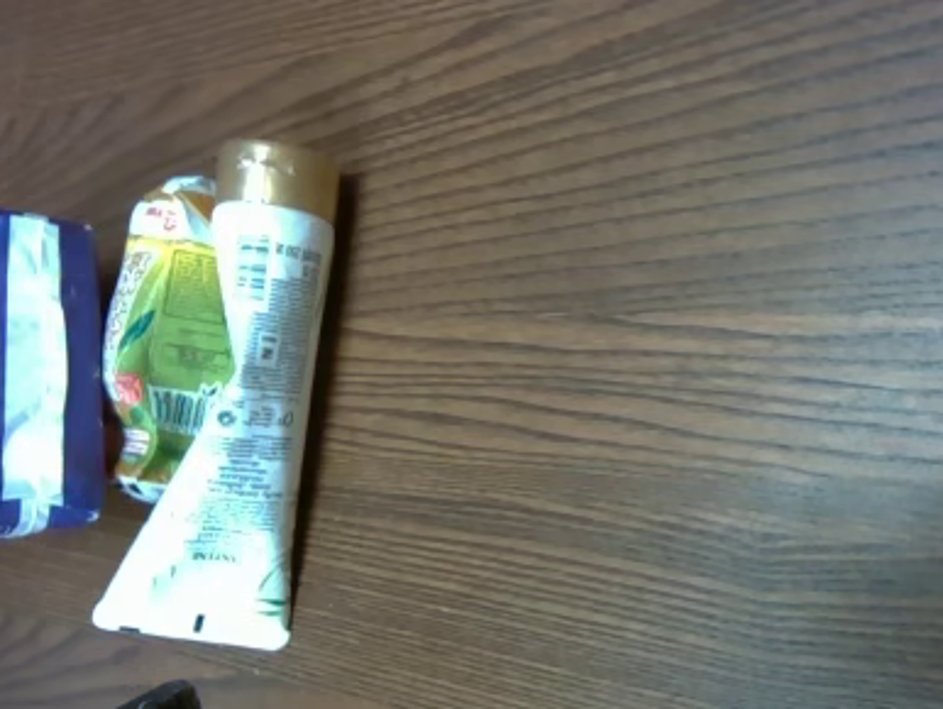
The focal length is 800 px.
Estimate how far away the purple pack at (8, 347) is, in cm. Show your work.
Real size ~ 13.3 cm
Opposite edges: (8, 211), (8, 536)
Size in pixels = 536 - 211 = 325 px
Depth = focal length * real size / size in pixels = 800 * 13.3 / 325 = 32.7 cm
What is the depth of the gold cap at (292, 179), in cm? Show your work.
Real size ~ 4.5 cm
Opposite edges: (219, 167), (337, 187)
Size in pixels = sqrt((337 - 219)**2 + (187 - 167)**2) = 120 px
Depth = focal length * real size / size in pixels = 800 * 4.5 / 120 = 30.0 cm
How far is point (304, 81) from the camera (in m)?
0.358
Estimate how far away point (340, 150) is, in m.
0.347
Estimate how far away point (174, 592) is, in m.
0.325
